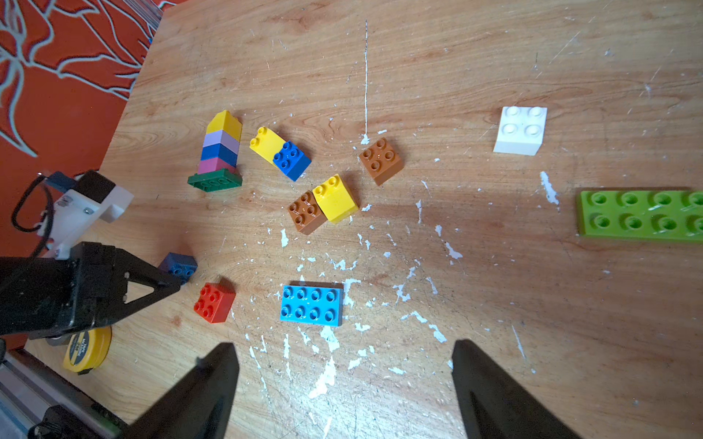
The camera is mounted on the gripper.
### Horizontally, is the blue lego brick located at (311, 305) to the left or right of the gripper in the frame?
left

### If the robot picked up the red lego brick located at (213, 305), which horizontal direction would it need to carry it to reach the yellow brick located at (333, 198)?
right

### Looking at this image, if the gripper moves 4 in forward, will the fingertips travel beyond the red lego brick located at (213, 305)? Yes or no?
No.

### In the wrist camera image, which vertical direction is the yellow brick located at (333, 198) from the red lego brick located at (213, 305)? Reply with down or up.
up

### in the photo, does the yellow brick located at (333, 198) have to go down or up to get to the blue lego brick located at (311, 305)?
down

